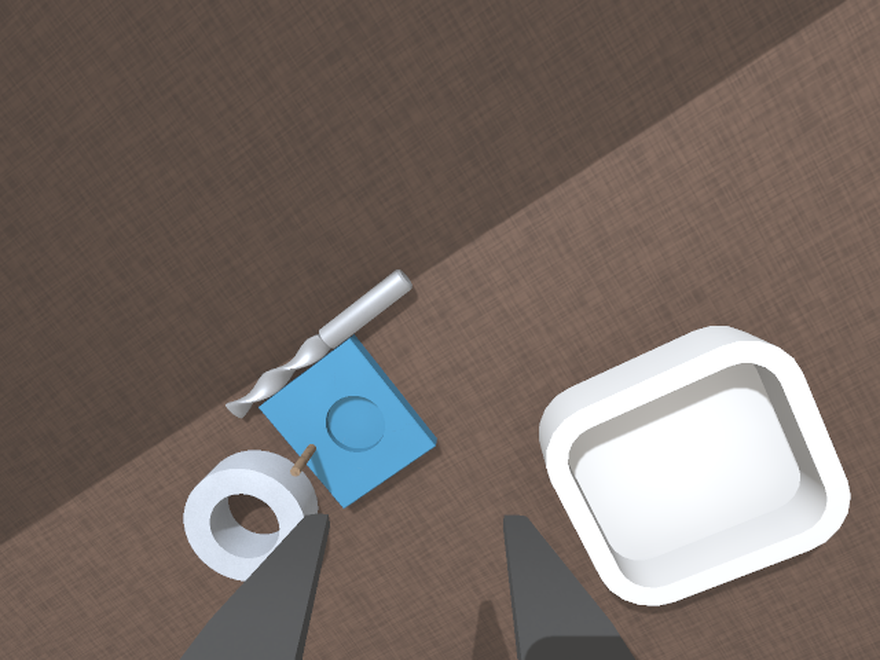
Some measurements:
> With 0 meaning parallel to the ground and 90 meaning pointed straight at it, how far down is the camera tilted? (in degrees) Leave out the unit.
77
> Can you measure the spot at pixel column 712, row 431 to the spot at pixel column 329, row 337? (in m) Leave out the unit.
0.17
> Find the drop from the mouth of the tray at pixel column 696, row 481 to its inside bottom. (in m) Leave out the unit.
0.02
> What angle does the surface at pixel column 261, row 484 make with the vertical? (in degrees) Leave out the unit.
90
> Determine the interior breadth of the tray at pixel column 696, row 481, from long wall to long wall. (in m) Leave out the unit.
0.08
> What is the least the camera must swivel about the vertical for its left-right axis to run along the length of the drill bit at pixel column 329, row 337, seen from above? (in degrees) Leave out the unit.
38
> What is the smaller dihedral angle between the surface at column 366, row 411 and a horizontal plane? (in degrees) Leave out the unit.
0
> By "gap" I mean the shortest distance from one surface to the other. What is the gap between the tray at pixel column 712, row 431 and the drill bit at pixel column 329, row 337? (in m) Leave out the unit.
0.08
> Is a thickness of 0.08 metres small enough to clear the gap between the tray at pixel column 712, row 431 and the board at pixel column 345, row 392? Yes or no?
No.
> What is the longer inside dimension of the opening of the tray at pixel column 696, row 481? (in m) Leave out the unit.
0.09
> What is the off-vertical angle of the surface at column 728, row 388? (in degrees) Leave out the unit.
90
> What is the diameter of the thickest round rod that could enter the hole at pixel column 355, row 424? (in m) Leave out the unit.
0.03
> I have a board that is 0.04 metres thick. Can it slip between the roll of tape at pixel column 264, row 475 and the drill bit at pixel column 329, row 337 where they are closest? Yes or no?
No.
